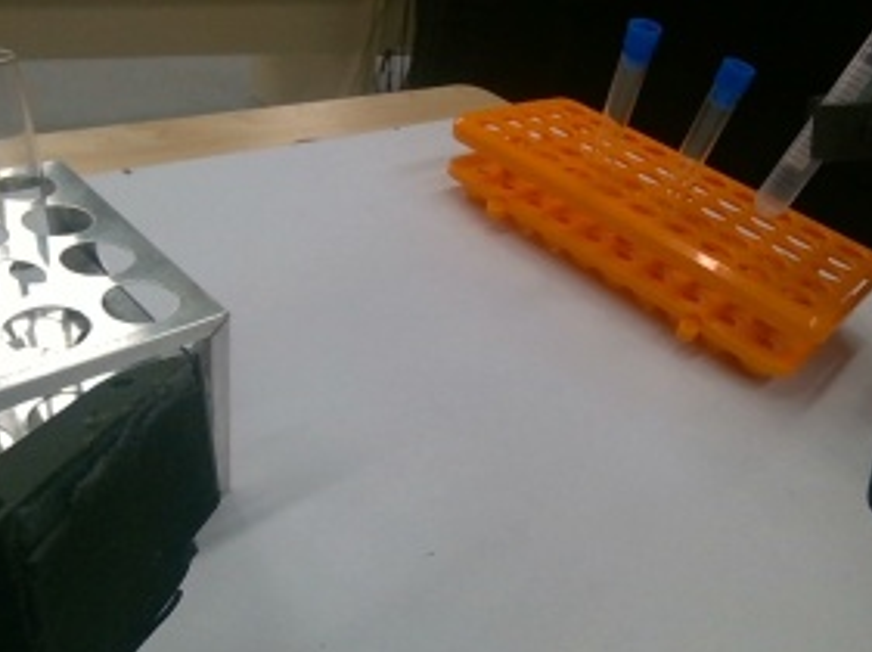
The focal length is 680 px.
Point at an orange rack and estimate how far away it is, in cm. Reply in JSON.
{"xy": [758, 280], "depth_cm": 33.2}
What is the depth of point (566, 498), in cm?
25.9
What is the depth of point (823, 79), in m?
0.980
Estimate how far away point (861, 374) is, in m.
0.374
